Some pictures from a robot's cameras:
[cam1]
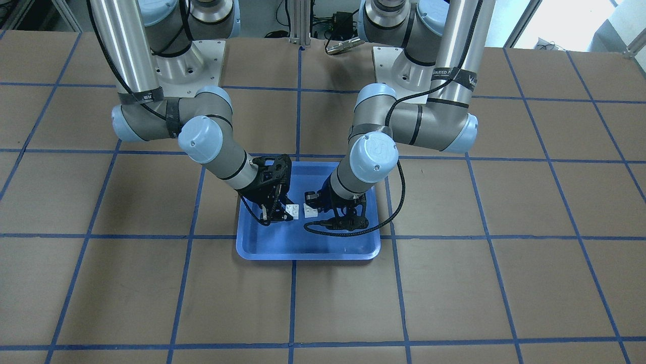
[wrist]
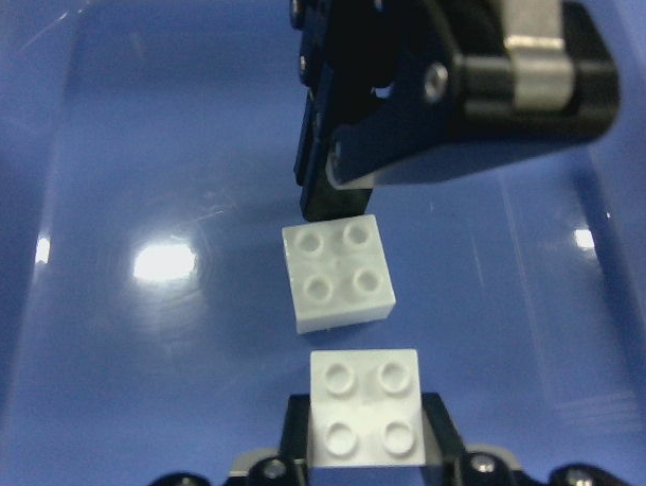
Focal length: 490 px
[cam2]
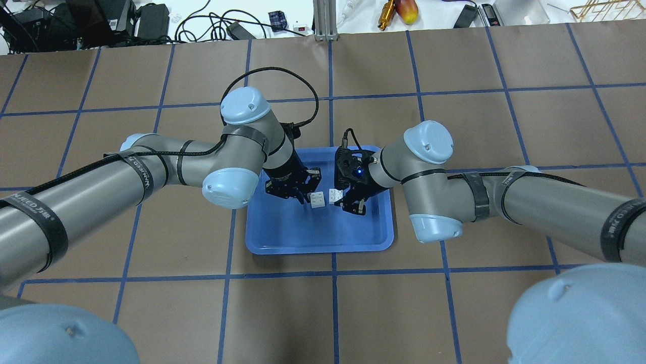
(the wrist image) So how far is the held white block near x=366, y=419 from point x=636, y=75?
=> Approximately 16.2 centimetres.
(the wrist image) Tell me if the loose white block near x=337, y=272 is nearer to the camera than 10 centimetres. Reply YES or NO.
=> NO
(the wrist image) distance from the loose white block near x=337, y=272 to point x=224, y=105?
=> That's roughly 9.4 centimetres.
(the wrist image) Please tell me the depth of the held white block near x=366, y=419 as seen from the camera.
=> I'd estimate 13.8 centimetres.
